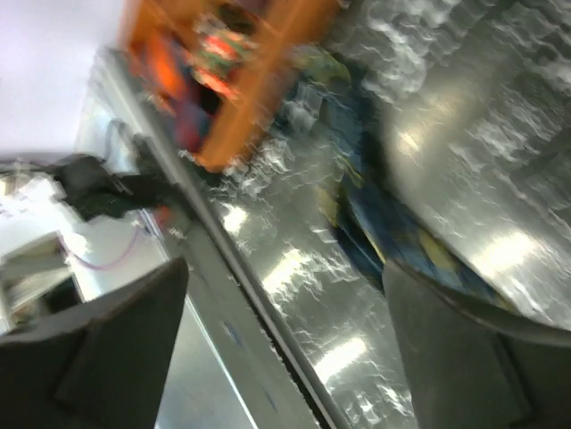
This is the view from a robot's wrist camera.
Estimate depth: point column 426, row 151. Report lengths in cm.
29 centimeters
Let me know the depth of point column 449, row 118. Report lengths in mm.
277 millimeters
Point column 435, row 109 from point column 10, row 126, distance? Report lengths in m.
0.79 meters
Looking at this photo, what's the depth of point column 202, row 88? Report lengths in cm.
38 centimeters
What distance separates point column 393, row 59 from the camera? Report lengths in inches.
12 inches
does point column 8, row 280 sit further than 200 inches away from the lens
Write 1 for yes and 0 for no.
0
